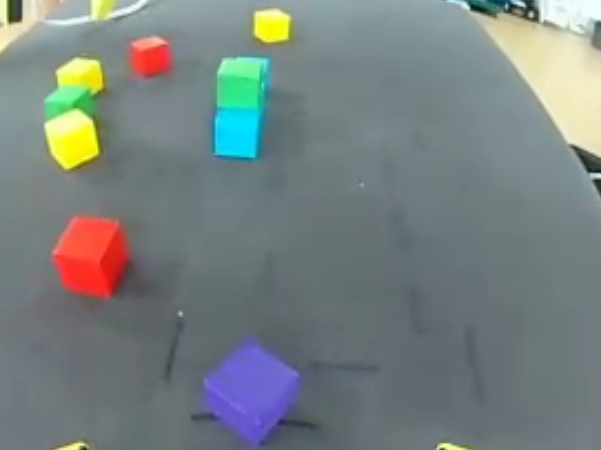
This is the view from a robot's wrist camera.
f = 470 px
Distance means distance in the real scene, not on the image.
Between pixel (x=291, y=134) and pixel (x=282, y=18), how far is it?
approximately 21.4 cm
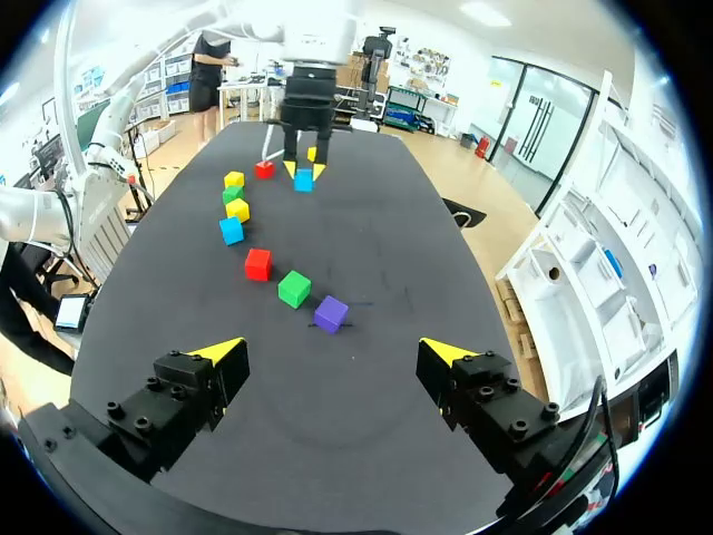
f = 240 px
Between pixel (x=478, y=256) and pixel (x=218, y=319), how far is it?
approximately 182.6 cm
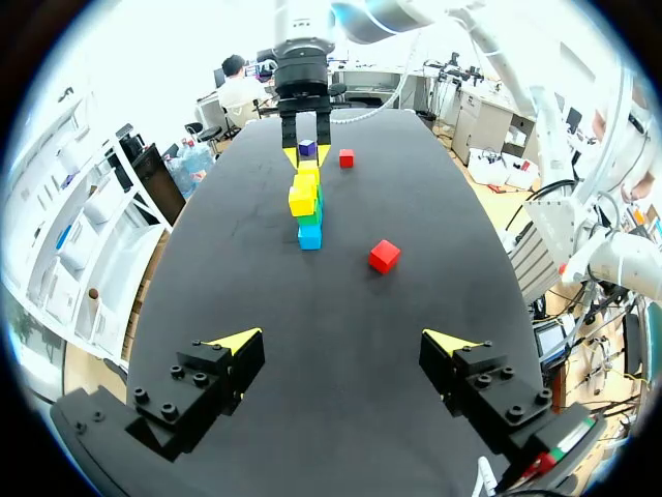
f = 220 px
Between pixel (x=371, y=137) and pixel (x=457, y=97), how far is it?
approximately 213.1 cm
